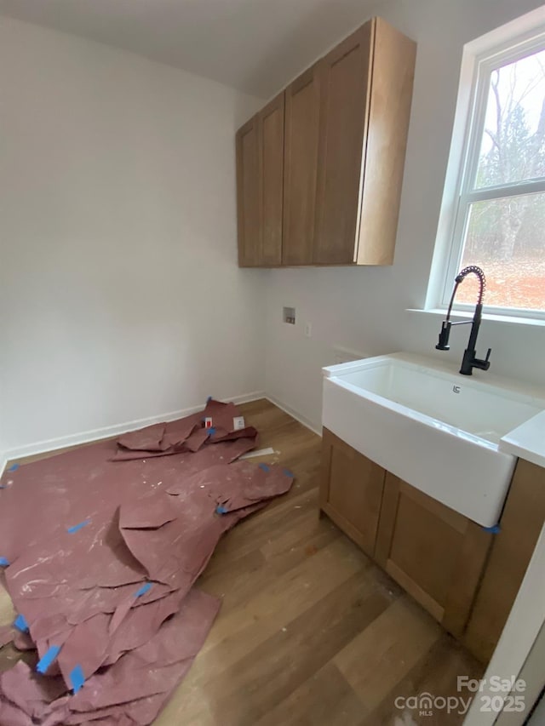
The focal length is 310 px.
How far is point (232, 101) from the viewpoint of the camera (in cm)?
246

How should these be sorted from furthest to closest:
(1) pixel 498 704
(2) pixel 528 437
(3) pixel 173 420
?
(3) pixel 173 420, (2) pixel 528 437, (1) pixel 498 704

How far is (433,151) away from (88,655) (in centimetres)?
258

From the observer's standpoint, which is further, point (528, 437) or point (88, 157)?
point (88, 157)

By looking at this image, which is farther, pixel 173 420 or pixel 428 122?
pixel 173 420

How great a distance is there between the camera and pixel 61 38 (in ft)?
6.16

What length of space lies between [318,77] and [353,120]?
40 centimetres

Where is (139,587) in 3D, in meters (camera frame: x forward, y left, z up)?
(1.37, 0.58, -0.98)

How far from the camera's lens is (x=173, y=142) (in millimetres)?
2322

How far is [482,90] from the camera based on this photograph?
1465 millimetres

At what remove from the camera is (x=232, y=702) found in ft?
3.41

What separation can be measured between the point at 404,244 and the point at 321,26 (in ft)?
4.36

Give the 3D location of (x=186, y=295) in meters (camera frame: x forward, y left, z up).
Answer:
(2.65, 0.72, 0.57)

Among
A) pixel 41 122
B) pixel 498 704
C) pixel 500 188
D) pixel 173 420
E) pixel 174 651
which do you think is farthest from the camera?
pixel 173 420

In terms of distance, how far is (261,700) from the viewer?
3.42ft

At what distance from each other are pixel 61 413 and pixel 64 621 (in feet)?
4.98

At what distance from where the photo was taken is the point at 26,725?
936 millimetres

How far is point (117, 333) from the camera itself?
2430 millimetres

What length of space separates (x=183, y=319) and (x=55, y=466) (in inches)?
55.5

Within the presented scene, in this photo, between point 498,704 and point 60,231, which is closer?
point 498,704

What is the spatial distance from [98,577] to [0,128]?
8.26 feet

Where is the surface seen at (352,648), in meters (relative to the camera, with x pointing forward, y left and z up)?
(1.18, -0.30, -1.08)

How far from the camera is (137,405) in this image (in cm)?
265
